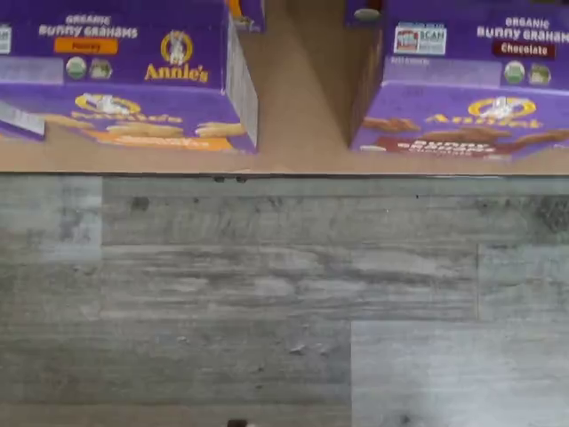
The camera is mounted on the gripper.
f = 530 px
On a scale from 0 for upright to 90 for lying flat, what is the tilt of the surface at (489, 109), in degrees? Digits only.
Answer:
2
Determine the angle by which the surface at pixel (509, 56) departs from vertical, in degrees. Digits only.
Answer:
83
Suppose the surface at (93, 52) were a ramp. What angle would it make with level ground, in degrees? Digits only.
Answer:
4
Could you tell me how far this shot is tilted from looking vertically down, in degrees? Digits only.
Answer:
4
